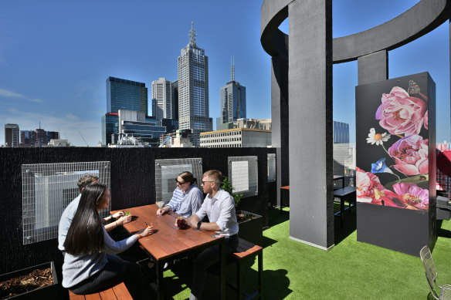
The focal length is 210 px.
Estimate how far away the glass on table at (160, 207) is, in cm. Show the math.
Opposite edges: (159, 201), (160, 215)
Real size ≈ 20.6 cm
Size in pixels = sqrt((160 - 159)^2 + (215 - 201)^2) = 14 px
Distance = focal length * real size / size in pixels = 210 * 20.6 / 14 = 309.0 cm
